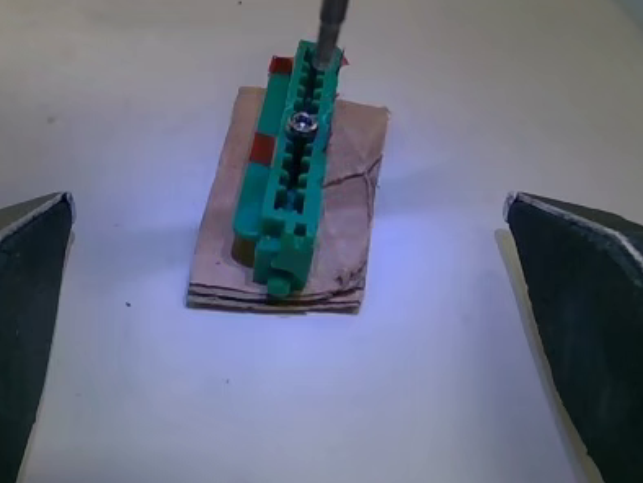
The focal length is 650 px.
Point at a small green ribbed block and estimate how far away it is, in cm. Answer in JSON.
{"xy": [279, 199], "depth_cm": 9.1}
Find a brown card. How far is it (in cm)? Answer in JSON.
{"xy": [221, 283], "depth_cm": 9.6}
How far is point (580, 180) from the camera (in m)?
0.116
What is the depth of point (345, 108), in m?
0.122
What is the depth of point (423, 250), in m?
0.106
